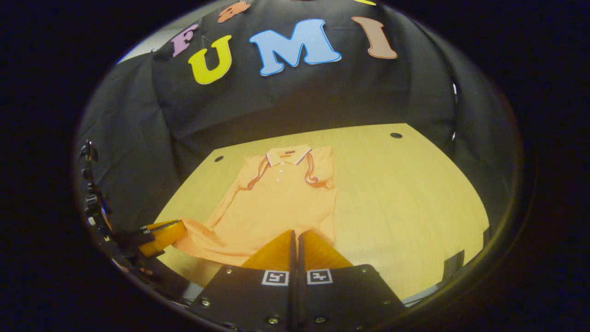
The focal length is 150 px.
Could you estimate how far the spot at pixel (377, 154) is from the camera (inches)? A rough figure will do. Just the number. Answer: 17
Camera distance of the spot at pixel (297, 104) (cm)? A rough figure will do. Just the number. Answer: 58
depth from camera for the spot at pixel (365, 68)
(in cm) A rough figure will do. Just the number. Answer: 41
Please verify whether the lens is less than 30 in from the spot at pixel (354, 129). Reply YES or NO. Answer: YES
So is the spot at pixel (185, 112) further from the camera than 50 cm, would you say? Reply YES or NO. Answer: YES
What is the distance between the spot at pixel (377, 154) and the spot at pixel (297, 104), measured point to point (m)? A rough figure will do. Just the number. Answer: 0.40
